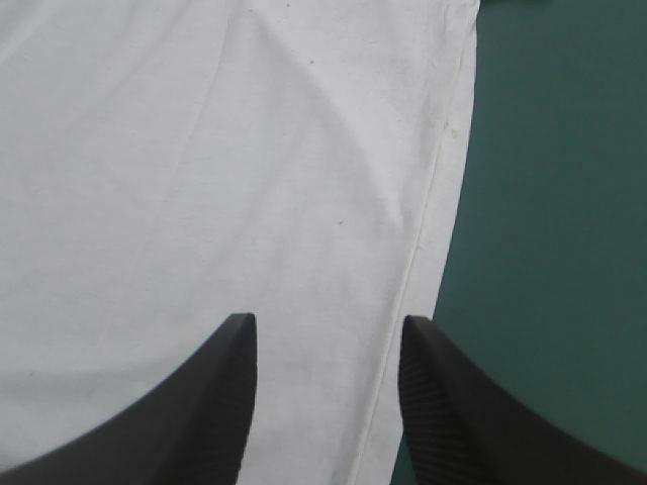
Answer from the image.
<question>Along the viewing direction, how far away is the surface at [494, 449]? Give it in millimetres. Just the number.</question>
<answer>68</answer>
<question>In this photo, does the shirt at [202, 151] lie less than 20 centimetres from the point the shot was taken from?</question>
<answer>no</answer>
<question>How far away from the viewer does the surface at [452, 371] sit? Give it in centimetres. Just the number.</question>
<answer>9.1</answer>
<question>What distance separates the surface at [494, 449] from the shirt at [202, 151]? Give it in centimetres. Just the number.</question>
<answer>28.6</answer>
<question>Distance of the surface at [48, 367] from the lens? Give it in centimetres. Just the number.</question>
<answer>29.5</answer>
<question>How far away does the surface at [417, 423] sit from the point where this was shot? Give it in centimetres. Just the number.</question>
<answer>10.3</answer>
